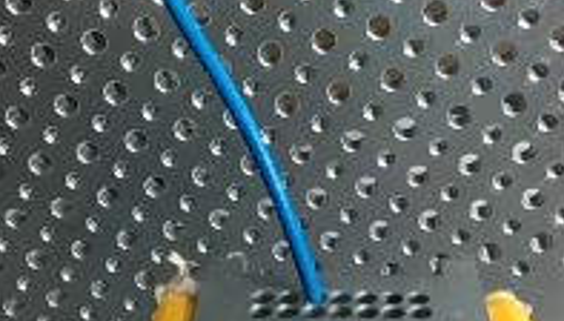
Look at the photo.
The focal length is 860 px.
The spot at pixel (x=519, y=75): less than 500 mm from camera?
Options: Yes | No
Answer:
Yes
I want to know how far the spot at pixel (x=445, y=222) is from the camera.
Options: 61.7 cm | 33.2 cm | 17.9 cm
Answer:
33.2 cm
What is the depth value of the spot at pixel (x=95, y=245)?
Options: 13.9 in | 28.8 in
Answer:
13.9 in
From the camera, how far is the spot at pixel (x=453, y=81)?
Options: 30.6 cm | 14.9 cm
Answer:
30.6 cm
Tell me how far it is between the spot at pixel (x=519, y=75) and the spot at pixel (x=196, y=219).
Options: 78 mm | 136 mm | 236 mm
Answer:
136 mm
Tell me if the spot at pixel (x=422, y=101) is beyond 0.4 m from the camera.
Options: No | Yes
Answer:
No
